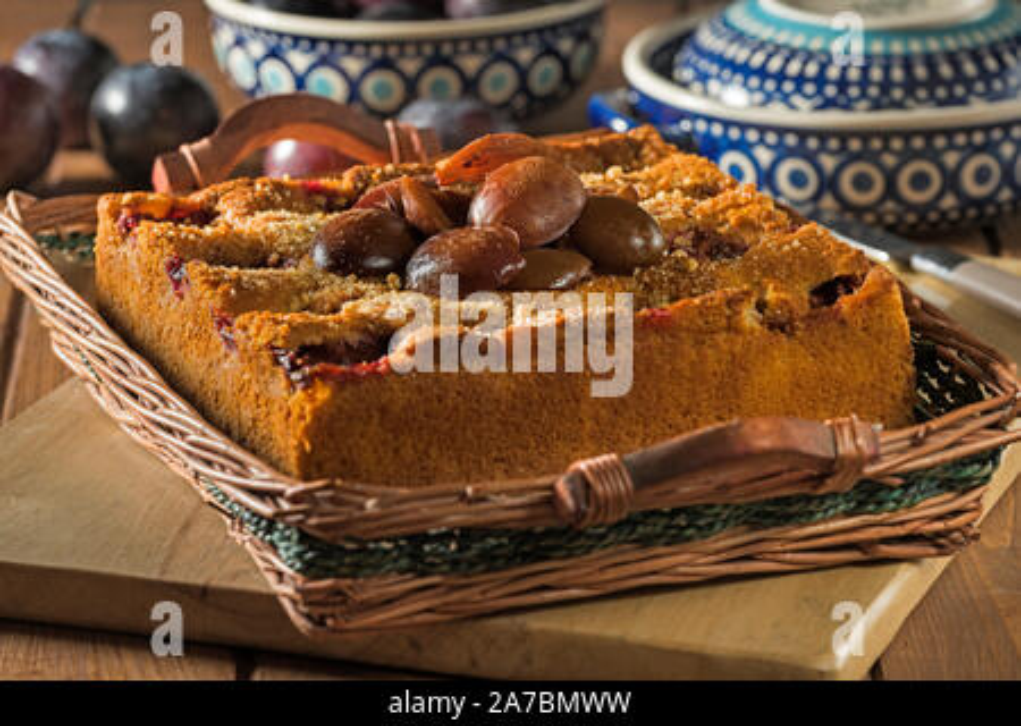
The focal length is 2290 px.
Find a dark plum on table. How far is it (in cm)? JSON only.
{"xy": [148, 116], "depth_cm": 113.0}
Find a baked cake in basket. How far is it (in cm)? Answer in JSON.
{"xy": [498, 225], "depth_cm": 76.2}
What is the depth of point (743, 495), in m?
0.696
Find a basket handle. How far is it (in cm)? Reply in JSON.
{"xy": [720, 466], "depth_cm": 67.2}
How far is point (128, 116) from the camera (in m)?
1.132
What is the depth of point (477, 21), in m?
1.166
